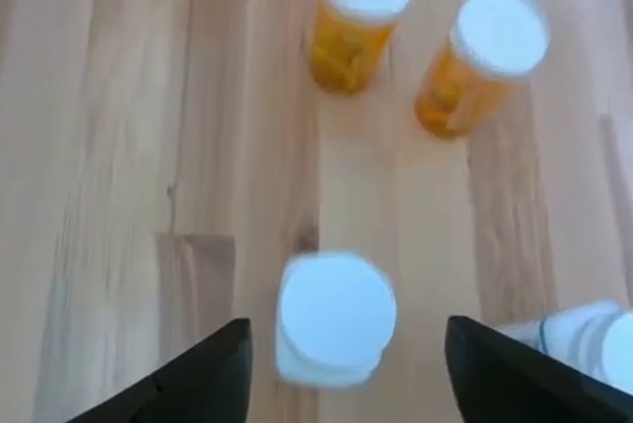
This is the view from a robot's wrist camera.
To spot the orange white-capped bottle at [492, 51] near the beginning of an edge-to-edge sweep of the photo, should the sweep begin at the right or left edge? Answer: Right.
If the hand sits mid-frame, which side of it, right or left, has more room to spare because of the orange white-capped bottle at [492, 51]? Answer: Left.
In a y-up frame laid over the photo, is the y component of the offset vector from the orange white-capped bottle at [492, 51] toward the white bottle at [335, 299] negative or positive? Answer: Negative.
